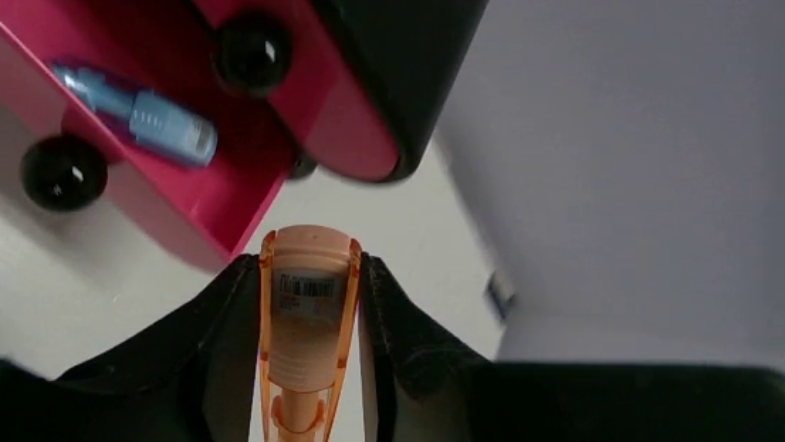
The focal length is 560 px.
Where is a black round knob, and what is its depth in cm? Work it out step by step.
Position in the image: (64, 171)
Endpoints: (34, 144), (91, 202)
Apparent size = √((91 − 34)² + (202 − 144)²) = 81 px
Actual size ≈ 2.9 cm
Distance from the camera = focal length × actual size ÷ apparent size = 560 × 2.9 ÷ 81 = 20.0 cm
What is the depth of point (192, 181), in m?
0.281
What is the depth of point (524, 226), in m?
0.752
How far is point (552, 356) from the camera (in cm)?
85.6
